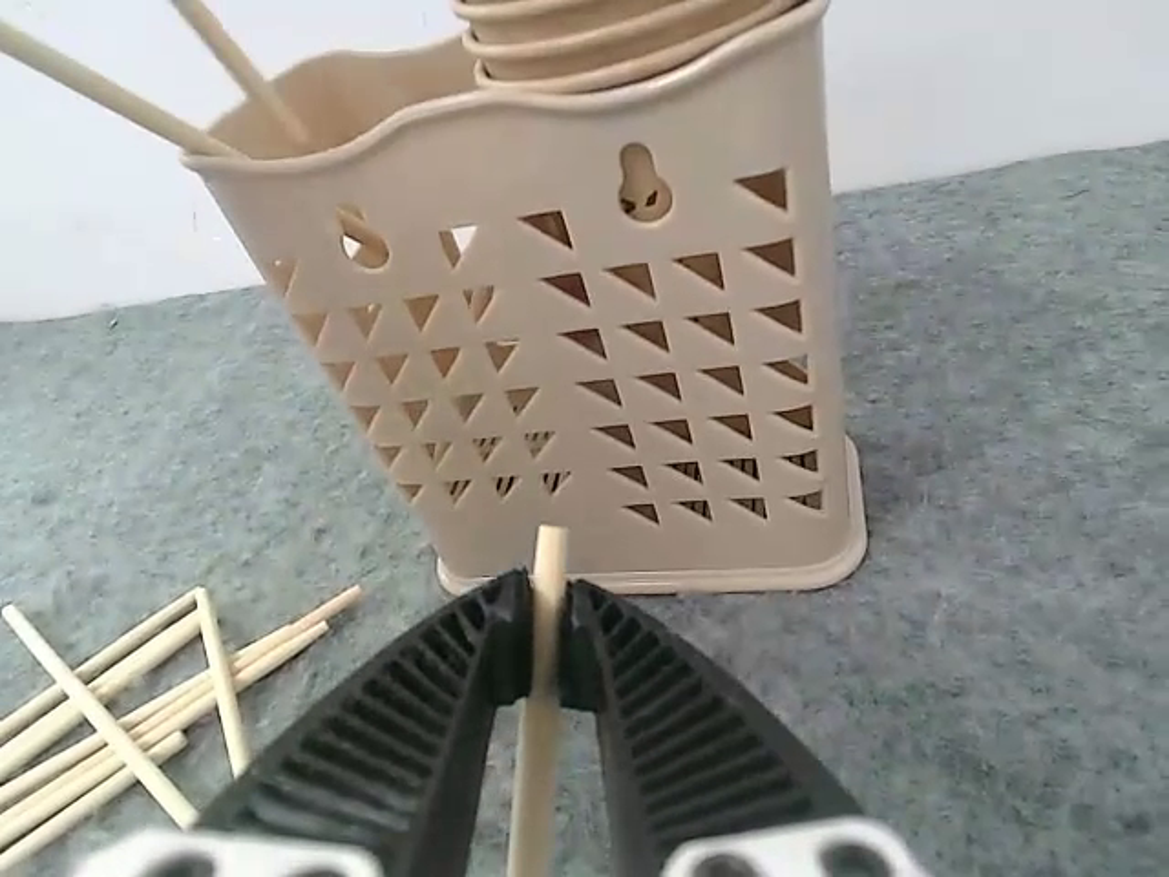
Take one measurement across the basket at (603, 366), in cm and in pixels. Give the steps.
Physical size ≈ 13.2 cm
Edges: (303, 333), (831, 292)
Size in the image = √((831 − 303)² + (333 − 292)²) = 530 px
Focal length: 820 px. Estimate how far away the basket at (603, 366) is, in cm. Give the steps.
Depth = focal length × physical size ÷ size in the image = 820 × 13.2 ÷ 530 = 20.4 cm
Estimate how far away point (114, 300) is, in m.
0.62
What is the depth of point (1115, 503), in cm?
24.0
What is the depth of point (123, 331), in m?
0.53
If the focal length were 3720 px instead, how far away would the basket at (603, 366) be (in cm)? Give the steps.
Depth = focal length × physical size ÷ size in the image = 3720 × 13.2 ÷ 530 = 92.6 cm
